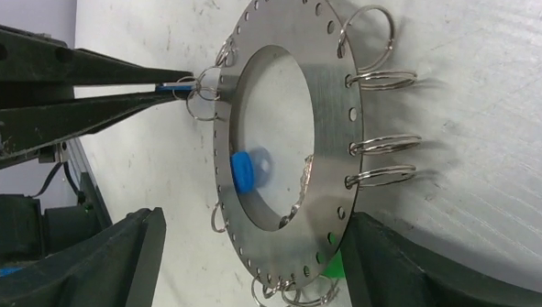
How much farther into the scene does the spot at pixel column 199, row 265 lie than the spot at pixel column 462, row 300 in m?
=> 0.220 metres
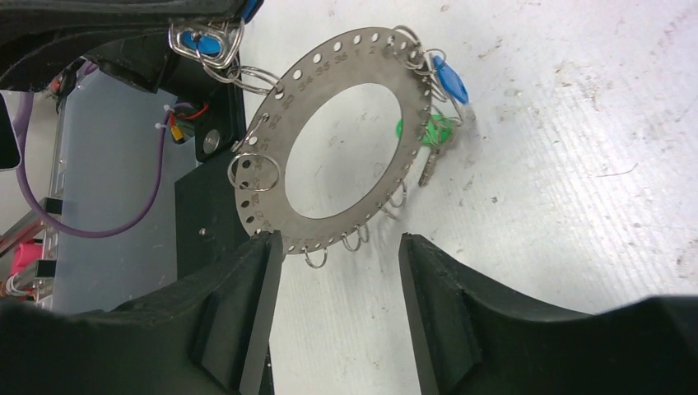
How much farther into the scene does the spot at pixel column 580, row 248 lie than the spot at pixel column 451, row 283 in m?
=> 0.118 metres
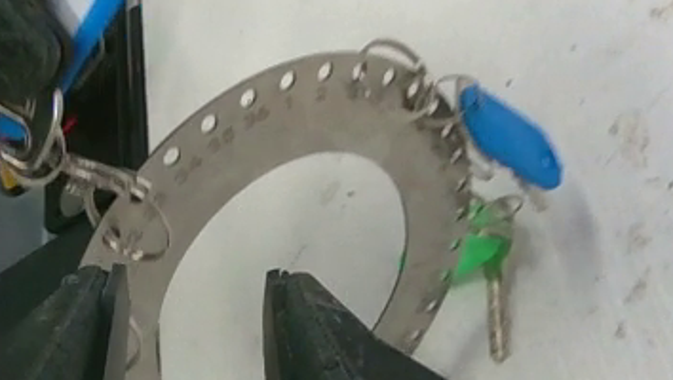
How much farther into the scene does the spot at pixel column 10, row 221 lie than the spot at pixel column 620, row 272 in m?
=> 0.232 metres
